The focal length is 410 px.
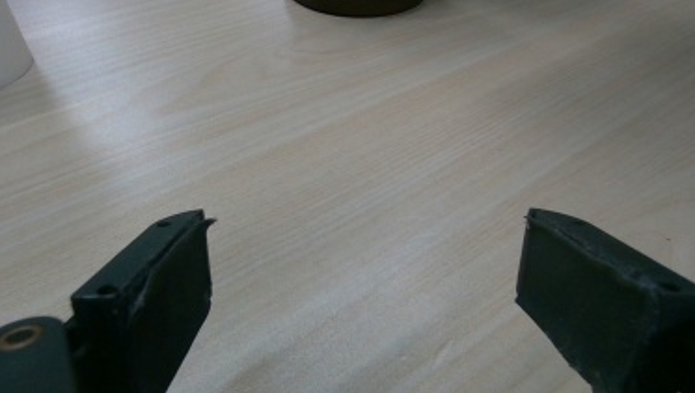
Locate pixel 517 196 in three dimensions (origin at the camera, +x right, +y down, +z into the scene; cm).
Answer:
(7.2, 0.0, 17.4)

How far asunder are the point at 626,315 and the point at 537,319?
0.085 feet

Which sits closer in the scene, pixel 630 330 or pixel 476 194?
pixel 630 330

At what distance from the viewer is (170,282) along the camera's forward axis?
75mm

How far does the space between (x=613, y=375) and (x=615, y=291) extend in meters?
0.015

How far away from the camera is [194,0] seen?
0.281 meters

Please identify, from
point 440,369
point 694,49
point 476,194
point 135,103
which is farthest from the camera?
point 694,49

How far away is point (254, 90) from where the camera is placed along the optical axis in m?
0.214

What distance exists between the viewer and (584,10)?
30.0 cm

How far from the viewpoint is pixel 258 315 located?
5.17 inches

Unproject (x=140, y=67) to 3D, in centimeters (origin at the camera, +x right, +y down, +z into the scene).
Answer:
(-11.6, -7.2, 22.3)

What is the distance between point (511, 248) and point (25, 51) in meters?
0.267

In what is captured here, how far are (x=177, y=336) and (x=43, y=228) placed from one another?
0.361ft

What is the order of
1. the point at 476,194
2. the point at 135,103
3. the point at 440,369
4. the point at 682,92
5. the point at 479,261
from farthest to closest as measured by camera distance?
1. the point at 682,92
2. the point at 135,103
3. the point at 476,194
4. the point at 479,261
5. the point at 440,369

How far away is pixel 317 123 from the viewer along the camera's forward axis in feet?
0.651

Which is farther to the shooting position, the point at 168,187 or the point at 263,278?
the point at 168,187

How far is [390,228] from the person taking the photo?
15.9cm

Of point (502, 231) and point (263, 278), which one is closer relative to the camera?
point (263, 278)

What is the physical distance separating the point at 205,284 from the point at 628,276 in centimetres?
8.3

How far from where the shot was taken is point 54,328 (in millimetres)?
59

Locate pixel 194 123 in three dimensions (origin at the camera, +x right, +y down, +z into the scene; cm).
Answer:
(-7.4, -3.5, 19.4)

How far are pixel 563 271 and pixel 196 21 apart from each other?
0.861ft

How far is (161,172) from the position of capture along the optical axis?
171 millimetres
